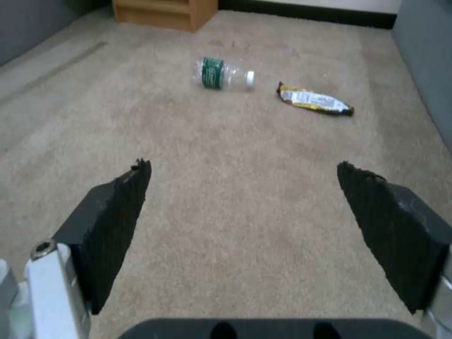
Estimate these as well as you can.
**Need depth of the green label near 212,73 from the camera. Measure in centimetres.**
64.3 cm

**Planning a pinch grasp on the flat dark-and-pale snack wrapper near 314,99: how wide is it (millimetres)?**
49 mm

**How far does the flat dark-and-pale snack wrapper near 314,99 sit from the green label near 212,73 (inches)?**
11.1 in

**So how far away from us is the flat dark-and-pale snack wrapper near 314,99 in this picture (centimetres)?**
60.4 cm

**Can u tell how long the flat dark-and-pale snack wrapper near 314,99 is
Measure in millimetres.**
199 mm

